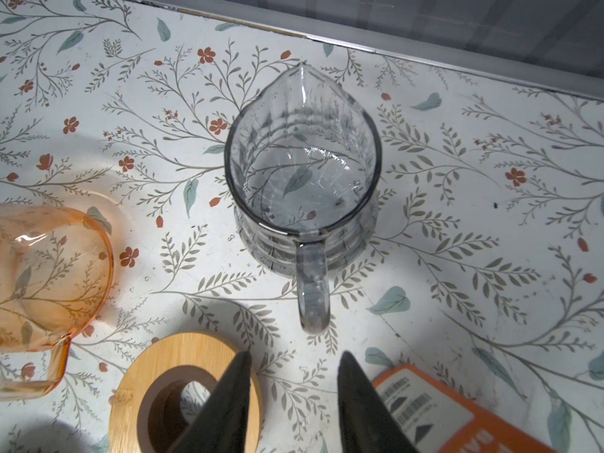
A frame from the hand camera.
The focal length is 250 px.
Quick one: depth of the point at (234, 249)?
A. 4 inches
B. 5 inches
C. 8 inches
C. 8 inches
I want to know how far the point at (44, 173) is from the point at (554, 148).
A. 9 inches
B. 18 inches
B. 18 inches
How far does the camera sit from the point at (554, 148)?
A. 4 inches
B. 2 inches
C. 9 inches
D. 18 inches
C. 9 inches
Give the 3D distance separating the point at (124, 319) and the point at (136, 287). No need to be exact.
1 inch
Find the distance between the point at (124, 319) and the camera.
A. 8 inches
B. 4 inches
A. 8 inches
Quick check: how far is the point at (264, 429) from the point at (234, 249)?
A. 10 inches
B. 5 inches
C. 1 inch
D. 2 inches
B. 5 inches
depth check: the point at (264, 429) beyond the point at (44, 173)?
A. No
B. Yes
A. No
